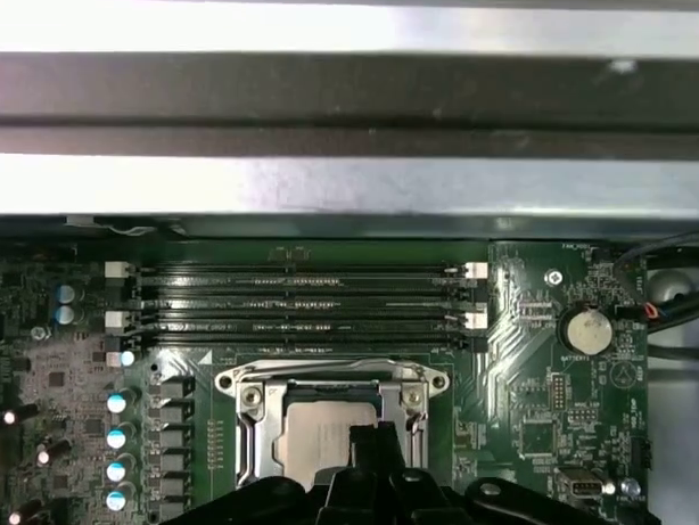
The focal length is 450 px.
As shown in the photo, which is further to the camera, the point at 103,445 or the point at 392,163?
the point at 103,445

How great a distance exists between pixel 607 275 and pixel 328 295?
12.6 cm

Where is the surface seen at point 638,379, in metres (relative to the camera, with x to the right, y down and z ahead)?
(0.131, 0.053, 0.203)

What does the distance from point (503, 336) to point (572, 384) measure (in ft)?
0.125

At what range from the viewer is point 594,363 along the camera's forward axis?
0.664 feet

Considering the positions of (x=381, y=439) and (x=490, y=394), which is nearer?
(x=381, y=439)

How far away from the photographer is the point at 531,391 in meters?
0.201

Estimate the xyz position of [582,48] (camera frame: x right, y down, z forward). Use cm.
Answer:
(2.6, -2.4, 5.1)

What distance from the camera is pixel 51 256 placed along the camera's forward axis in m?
0.197

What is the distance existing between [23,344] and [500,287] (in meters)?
0.213

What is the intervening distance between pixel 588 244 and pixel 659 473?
119 millimetres

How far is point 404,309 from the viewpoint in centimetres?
19.8

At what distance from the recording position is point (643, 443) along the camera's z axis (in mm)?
198

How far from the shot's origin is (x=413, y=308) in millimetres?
198

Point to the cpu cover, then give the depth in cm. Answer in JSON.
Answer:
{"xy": [328, 382], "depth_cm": 19.2}

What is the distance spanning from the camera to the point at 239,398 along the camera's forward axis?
0.634ft

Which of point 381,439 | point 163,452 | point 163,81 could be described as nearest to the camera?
point 163,81

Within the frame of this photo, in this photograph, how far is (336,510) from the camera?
92mm
